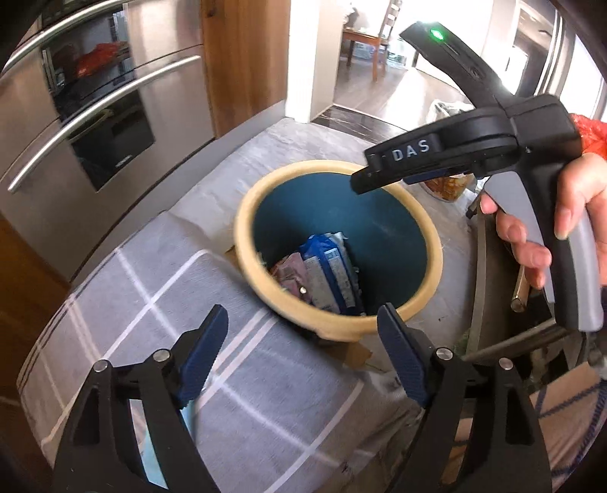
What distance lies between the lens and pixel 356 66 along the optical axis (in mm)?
1781

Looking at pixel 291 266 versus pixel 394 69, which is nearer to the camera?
pixel 291 266

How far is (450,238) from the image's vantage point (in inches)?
24.40

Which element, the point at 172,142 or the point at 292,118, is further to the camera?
the point at 292,118

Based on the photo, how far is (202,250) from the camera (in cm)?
28.4

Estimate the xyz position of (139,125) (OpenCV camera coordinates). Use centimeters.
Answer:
(-36.6, -28.1, 38.1)

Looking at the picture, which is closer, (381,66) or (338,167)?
(338,167)

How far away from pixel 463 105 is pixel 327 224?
0.72 m

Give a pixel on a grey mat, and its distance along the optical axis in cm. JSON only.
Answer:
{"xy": [159, 288], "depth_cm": 25.0}

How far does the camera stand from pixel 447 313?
0.49 m

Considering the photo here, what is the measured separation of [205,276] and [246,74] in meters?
0.68

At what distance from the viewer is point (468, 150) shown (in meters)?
0.08

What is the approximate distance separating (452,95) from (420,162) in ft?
9.75

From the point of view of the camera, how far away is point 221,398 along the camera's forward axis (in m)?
0.19

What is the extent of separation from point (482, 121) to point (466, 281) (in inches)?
24.82

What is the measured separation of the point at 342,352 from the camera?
432 millimetres

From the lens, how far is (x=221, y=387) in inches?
7.85

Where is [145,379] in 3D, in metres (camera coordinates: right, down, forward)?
(-0.051, 0.042, 0.055)
